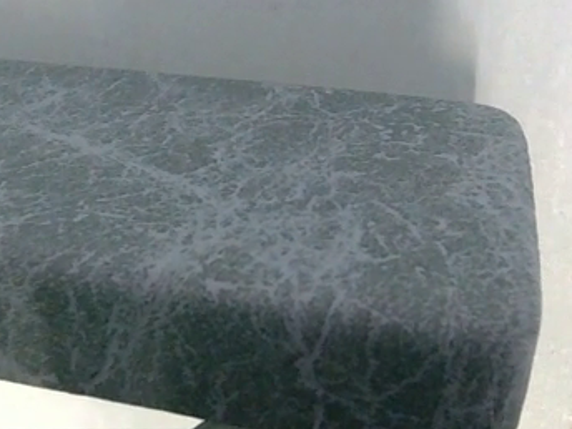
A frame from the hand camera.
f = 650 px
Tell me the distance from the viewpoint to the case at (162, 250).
About 7.5 centimetres

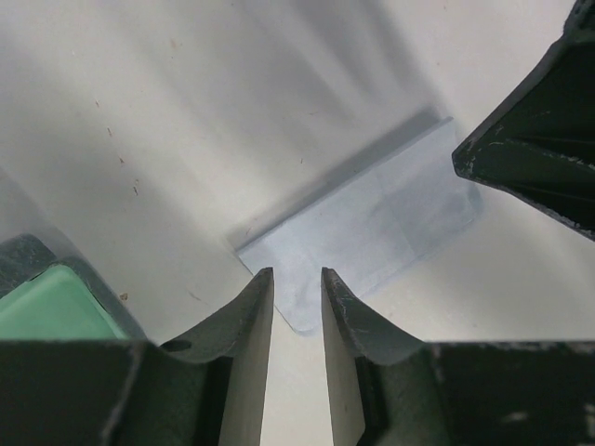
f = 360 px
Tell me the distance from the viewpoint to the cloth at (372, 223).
About 20.9 centimetres

